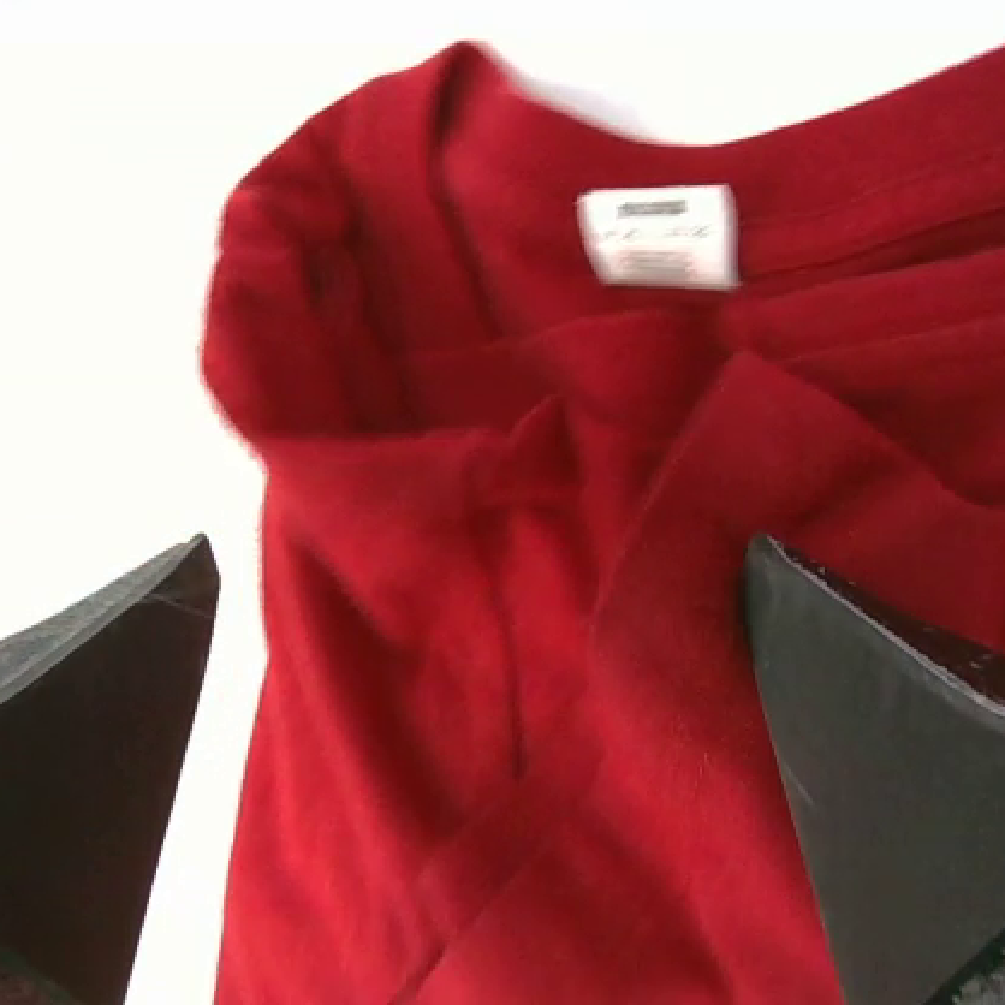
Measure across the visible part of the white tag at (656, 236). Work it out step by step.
True span ≈ 3.0 cm
Edge pixels: (583, 236), (736, 236)
Apparent span = 736 - 583 = 153 px
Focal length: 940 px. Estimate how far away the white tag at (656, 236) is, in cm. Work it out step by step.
Distance from the camera = focal length · true span / apparent span = 940 · 3.0 / 153 = 18.4 cm
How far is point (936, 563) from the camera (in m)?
0.141
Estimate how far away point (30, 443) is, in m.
0.347
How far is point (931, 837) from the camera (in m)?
0.087
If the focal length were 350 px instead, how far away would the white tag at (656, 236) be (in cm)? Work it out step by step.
Distance from the camera = focal length · true span / apparent span = 350 · 3.0 / 153 = 6.9 cm
